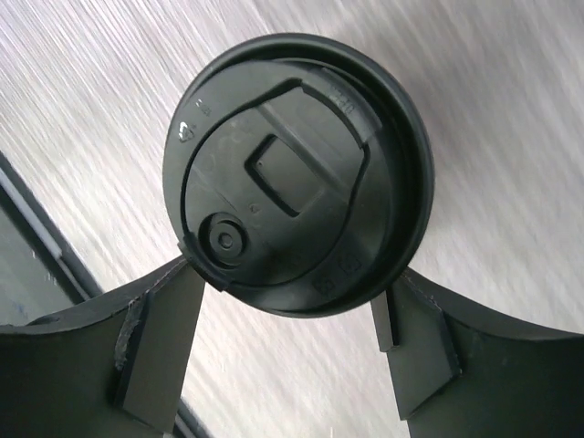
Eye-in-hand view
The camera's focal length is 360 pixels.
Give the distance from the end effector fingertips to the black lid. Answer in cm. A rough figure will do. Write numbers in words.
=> Six centimetres
